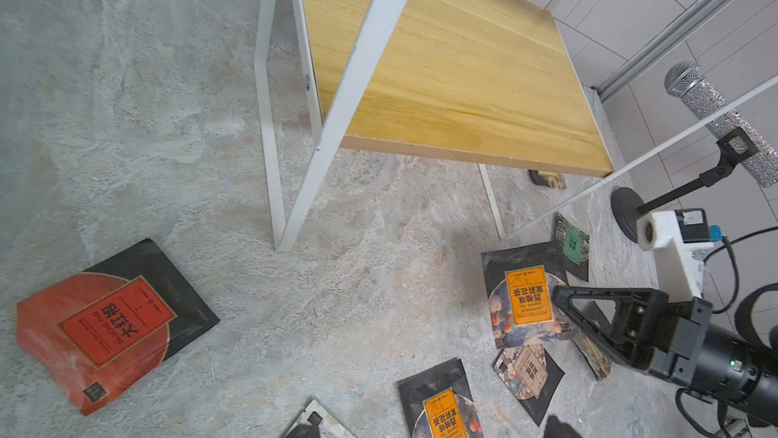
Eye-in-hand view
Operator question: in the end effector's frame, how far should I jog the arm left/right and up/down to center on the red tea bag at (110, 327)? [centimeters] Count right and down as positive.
[-22.1, 5.5]
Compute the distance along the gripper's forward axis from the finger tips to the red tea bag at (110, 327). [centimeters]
11.2
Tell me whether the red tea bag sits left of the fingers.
yep
